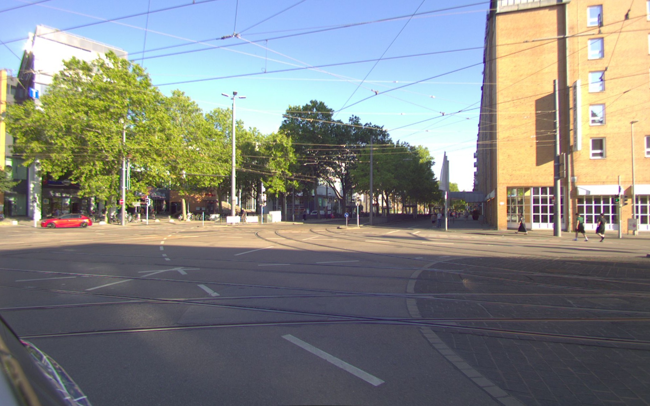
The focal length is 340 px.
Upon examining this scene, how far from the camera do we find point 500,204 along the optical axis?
30.2 m

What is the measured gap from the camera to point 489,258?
11.7 meters

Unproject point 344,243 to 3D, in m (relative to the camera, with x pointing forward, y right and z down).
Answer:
(17.25, 1.23, 2.06)

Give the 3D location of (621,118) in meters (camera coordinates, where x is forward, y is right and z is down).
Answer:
(27.81, 24.79, -6.67)

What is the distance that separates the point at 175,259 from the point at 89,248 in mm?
5889

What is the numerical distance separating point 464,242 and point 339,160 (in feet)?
143

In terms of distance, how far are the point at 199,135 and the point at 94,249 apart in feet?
130

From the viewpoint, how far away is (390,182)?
4180 cm

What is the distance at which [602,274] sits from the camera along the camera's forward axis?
8505 millimetres

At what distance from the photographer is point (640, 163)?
27.3m

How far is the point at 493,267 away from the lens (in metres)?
9.67

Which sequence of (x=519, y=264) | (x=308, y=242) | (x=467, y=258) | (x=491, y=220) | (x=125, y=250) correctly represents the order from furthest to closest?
(x=491, y=220), (x=308, y=242), (x=125, y=250), (x=467, y=258), (x=519, y=264)

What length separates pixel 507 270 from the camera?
9.15 meters

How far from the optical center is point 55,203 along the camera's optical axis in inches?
2290

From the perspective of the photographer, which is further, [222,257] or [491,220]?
[491,220]

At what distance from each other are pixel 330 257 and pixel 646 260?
10697mm

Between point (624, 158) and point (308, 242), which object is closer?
point (308, 242)

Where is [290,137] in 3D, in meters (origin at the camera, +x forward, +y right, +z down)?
(46.89, -4.07, -8.63)

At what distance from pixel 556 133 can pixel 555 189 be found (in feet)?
15.3

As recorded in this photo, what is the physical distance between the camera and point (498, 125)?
3048 cm

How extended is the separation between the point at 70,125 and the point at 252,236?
29.5m

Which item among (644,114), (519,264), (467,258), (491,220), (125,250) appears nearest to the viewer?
(519,264)

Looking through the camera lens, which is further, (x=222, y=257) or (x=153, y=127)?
(x=153, y=127)
